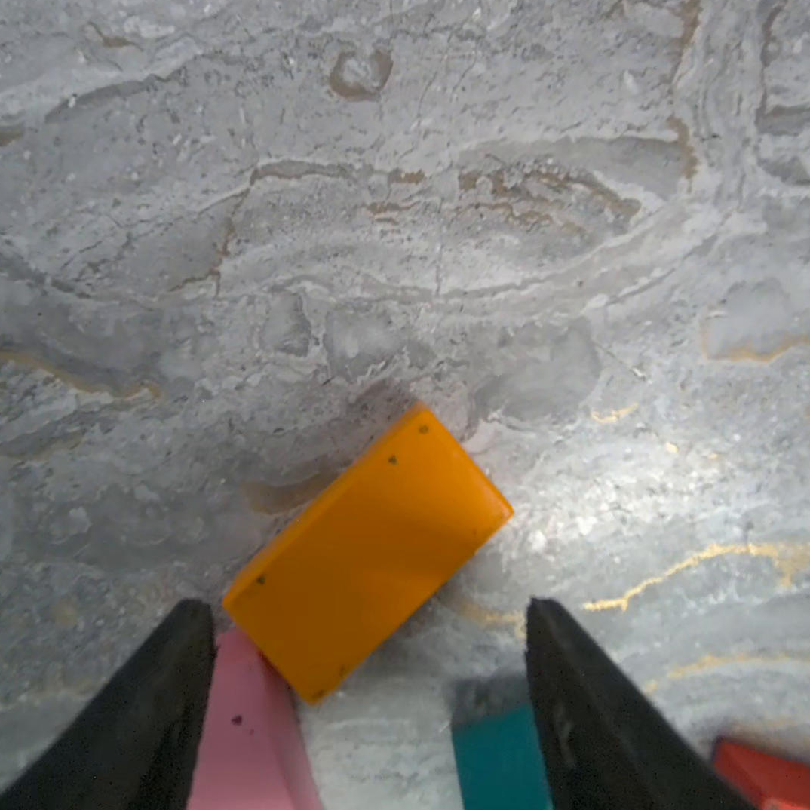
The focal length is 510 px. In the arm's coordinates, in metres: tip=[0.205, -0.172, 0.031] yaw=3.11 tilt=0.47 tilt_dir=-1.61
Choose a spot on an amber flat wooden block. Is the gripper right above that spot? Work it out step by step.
Amber flat wooden block: pixel (366, 547)
Spot straight below the gripper: (370, 601)
Offset right in the image ≈ -0.001 m
Offset up in the image ≈ 0.010 m
Image right, in the arm's axes = (cos(yaw), sin(yaw)) = (cos(3.11), sin(3.11)) = (-1.000, 0.032)
Image up, in the arm's axes = (-sin(yaw), cos(yaw)) = (-0.032, -1.000)
Move = offset right × image right + offset up × image up = -0.001 × (-1.000, 0.032) + 0.010 × (-0.032, -1.000) = (0.001, -0.010) m
Target = tip + move = (0.205, -0.172) + (0.001, -0.010) = (0.206, -0.182) m
Length of the move = √(0.001² + (-0.010)²) = 0.010 m
Lined up (within 0.02 m)? 0.010 < 0.02, so yes
